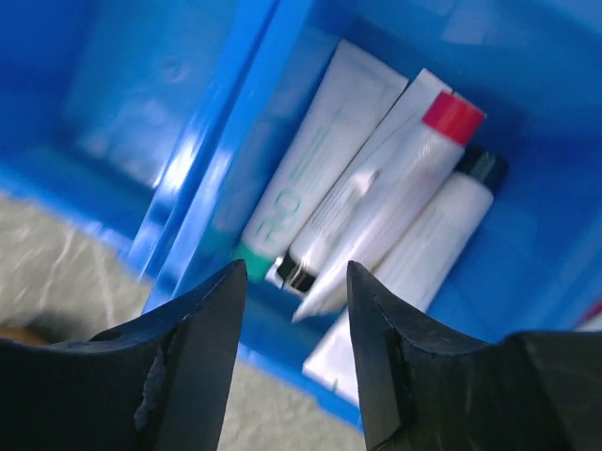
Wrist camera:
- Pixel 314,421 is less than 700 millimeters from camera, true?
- Yes
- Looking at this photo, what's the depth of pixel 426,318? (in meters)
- The range from the camera to pixel 426,318 is 0.088 meters.
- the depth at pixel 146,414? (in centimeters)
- In camera coordinates, pixel 146,414 has a depth of 6.3 centimeters.
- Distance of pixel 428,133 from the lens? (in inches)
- Along the camera's viewing axis, pixel 428,133 is 7.5 inches out.
